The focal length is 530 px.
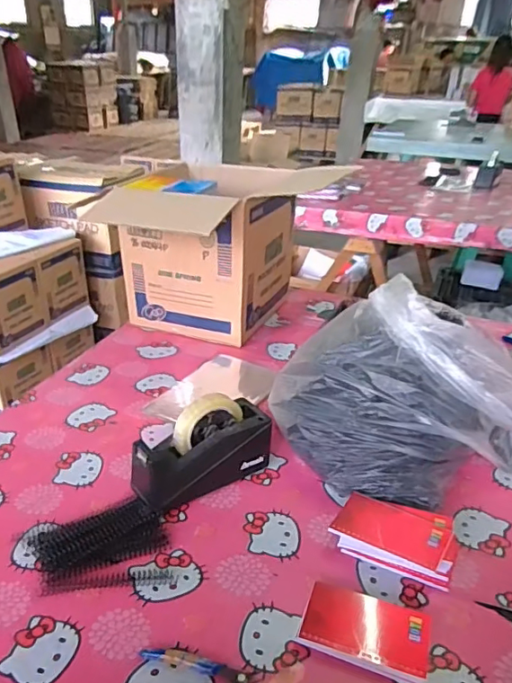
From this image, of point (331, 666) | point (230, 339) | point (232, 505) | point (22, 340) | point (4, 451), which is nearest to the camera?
point (331, 666)

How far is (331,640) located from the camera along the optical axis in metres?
0.53

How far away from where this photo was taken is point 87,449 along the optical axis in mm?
822

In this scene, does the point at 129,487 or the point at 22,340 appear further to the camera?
the point at 22,340

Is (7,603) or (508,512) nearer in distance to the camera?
(7,603)

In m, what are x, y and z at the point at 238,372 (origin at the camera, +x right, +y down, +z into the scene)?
(-0.042, 0.077, 1.151)

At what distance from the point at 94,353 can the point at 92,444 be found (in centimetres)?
35.5

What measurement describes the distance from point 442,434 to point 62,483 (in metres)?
0.55

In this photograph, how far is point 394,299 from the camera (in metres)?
0.76

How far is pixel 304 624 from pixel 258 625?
0.173 feet

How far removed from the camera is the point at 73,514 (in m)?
0.69

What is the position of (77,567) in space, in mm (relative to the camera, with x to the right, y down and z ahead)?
(-222, 280, 593)

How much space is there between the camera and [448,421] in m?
0.73

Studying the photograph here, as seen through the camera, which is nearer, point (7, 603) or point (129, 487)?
point (7, 603)

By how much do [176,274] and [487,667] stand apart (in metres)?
0.90

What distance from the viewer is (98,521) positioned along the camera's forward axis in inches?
25.65

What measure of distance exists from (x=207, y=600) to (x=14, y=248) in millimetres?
2165

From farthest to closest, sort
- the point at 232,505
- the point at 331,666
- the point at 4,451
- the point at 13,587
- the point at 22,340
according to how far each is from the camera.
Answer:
the point at 22,340
the point at 4,451
the point at 232,505
the point at 13,587
the point at 331,666

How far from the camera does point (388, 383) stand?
72.5cm

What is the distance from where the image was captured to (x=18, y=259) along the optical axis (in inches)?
87.68

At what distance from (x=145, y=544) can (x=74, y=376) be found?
494mm

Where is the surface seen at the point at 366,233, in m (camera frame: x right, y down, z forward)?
(0.448, -0.417, 2.396)

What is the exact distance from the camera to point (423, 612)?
0.57 m
